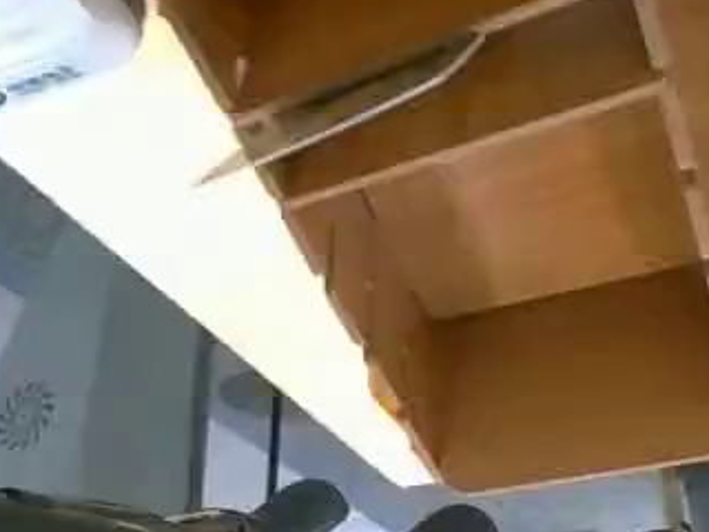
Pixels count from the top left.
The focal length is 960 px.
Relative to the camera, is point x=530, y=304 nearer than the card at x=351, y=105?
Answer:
no
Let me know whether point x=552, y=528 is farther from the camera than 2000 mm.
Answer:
yes
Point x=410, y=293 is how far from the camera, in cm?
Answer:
31.4 cm
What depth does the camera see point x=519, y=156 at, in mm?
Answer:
277 mm
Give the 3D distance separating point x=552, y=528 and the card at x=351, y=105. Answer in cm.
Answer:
351.7 cm
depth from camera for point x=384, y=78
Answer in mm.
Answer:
218 mm
